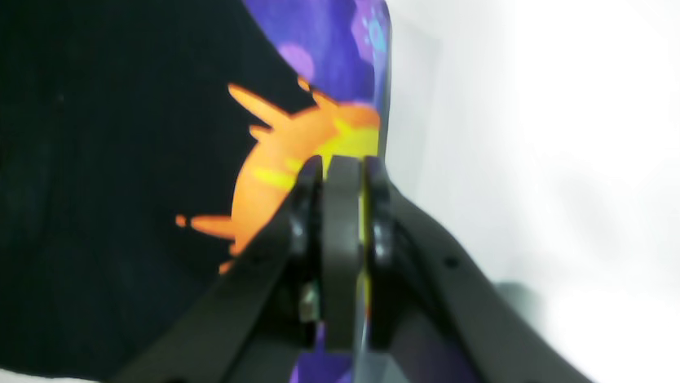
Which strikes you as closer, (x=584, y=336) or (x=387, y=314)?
(x=387, y=314)

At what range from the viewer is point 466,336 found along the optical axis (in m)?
0.07

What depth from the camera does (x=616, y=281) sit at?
0.16 metres

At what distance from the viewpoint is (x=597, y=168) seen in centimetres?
16.2

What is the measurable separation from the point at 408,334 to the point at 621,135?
125 mm

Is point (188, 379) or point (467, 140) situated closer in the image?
point (188, 379)

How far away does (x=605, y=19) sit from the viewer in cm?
16.5

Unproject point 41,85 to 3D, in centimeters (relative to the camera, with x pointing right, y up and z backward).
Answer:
(-14.6, 5.1, -22.6)

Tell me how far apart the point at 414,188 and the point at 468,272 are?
0.11 m

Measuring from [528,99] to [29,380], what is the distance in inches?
12.87

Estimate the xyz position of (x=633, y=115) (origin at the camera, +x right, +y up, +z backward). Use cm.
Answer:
(10.5, 2.7, -15.9)

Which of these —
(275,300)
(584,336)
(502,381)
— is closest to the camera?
(502,381)

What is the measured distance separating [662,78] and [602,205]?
0.05 metres

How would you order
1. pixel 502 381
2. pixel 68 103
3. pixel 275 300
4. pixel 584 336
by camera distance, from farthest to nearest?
1. pixel 68 103
2. pixel 584 336
3. pixel 275 300
4. pixel 502 381

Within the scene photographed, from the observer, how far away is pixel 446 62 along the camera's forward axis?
185 mm

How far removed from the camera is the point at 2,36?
0.755 ft

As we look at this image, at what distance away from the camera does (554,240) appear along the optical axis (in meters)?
0.17

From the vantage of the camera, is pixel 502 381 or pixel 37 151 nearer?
pixel 502 381

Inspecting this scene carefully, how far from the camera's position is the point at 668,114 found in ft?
0.51

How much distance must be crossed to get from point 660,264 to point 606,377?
0.05m

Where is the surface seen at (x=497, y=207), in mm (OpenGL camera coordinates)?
(62, -6, -175)

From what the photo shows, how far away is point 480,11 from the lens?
0.595ft

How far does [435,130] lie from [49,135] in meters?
0.19
